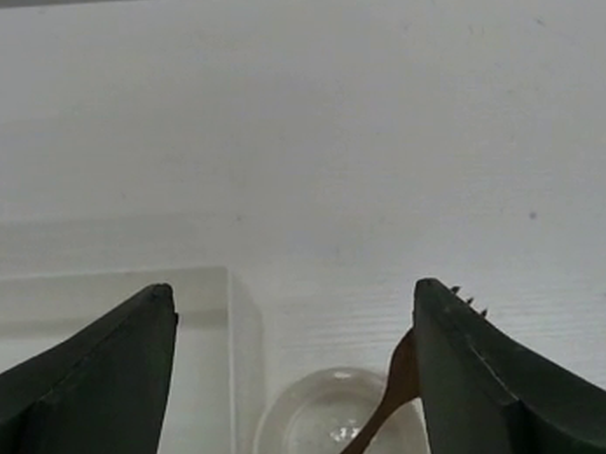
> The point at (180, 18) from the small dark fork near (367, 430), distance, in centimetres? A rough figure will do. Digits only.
30
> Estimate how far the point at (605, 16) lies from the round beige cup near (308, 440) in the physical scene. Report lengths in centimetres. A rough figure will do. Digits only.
33
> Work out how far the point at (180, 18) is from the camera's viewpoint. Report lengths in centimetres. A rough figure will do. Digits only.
46
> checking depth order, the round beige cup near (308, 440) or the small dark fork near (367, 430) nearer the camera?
small dark fork
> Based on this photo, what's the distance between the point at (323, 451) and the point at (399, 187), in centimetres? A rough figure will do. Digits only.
16
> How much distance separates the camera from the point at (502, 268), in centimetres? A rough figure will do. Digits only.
40
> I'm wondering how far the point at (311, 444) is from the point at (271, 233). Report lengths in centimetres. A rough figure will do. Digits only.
12
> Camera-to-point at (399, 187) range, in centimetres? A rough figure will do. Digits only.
42
